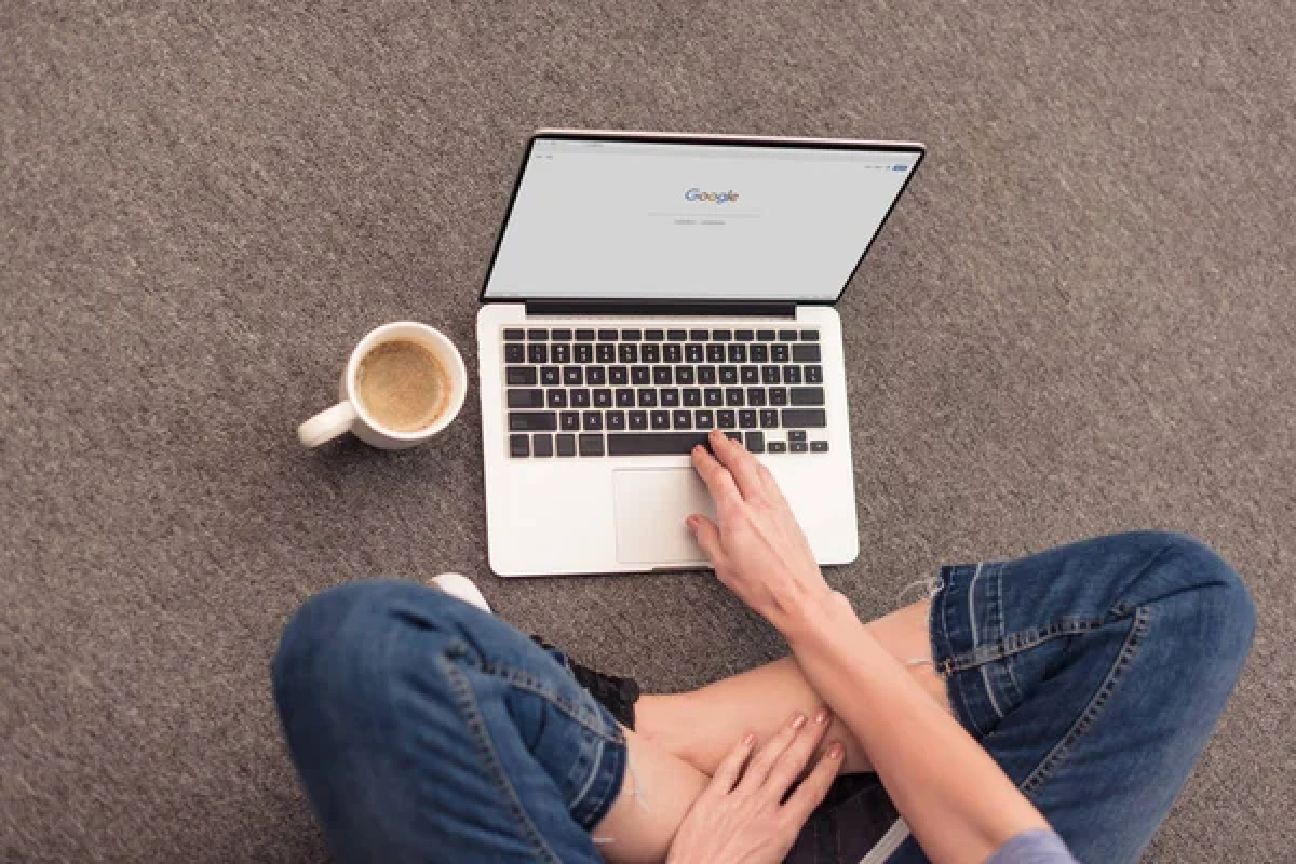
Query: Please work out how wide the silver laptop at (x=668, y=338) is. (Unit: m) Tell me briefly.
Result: Roughly 0.34 m.
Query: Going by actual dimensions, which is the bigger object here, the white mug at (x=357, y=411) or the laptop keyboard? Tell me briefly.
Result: Larger one: the laptop keyboard.
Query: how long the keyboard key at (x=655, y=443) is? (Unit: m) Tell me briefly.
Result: 0.08 m or so.
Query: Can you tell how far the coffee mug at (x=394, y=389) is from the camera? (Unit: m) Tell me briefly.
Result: About 1.59 m.
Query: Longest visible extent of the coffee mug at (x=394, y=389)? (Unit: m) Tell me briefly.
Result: 0.14 m.
